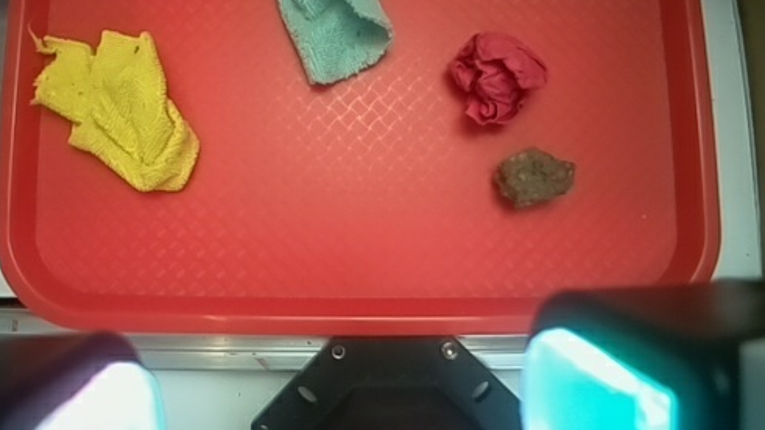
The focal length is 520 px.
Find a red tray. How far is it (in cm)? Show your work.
Location: (59, 273)
Edge pixels: (3, 79), (706, 79)
Apparent span = 706 − 3 = 703 px
Actual span ≈ 40.9 cm
Depth = focal length × actual span ÷ apparent span = 520 × 40.9 ÷ 703 = 30.3 cm
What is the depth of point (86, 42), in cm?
30.0
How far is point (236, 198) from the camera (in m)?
0.291
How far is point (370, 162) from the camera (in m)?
0.294
